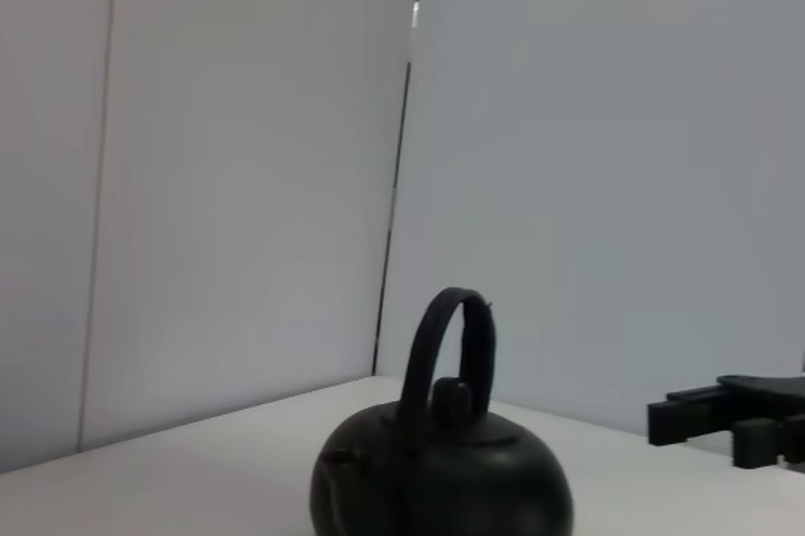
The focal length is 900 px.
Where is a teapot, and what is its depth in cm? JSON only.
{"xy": [442, 517], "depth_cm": 41.5}
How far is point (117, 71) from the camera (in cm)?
61.2
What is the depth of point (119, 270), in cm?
64.3
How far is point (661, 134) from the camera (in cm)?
82.6
